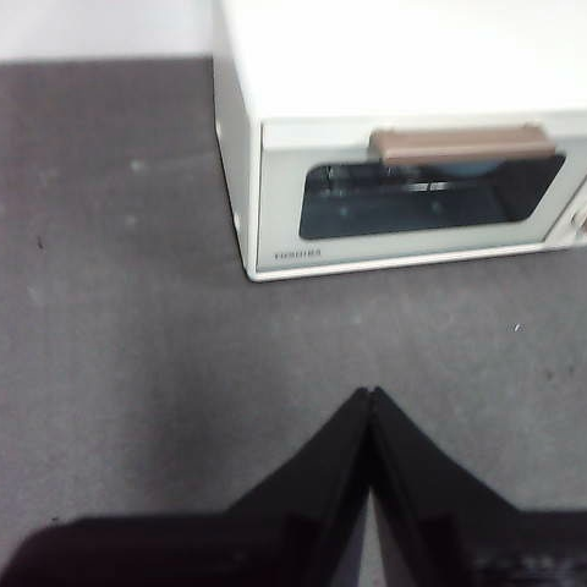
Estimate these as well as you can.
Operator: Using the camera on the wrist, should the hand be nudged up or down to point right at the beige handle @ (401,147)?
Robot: Up
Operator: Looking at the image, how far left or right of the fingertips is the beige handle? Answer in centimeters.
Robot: Right by 2.1 cm
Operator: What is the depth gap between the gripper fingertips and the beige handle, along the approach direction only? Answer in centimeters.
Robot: 28.3 cm
